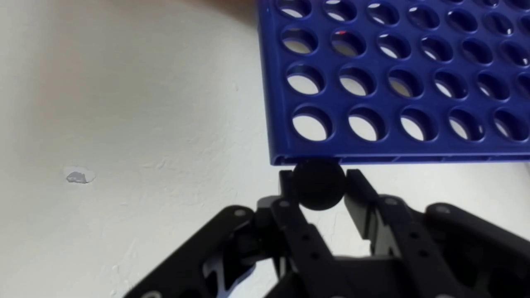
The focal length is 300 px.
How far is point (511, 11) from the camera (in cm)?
24.8
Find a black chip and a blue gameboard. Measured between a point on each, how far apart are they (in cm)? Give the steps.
Black chip: at (319, 190), depth ≈ 15.8 cm
Blue gameboard: at (381, 85), depth ≈ 18.9 cm
Offset across the image ≈ 7.6 cm
Depth offset = 18.9 − 15.8 = 3.1 cm
Total distance = √(offset across the image² + depth offset²) = √(7.6² + 3.1²) = 8.2 cm
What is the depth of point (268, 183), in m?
0.335
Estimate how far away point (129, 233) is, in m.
0.241
